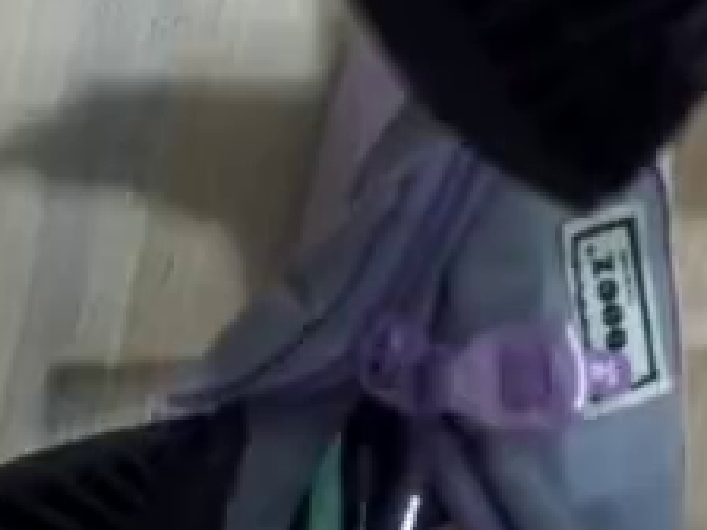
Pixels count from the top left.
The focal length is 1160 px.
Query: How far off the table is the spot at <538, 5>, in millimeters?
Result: Around 199 mm
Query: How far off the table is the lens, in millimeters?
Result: Around 271 mm
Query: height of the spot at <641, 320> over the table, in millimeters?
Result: Around 56 mm
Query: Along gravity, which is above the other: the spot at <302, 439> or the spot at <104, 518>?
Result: The spot at <104, 518>
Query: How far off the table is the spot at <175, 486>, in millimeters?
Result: Around 130 mm
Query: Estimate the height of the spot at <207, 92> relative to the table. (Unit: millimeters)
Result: Around 0 mm
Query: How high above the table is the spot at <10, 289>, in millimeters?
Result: Around 0 mm
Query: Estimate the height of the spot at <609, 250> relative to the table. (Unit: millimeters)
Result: Around 56 mm
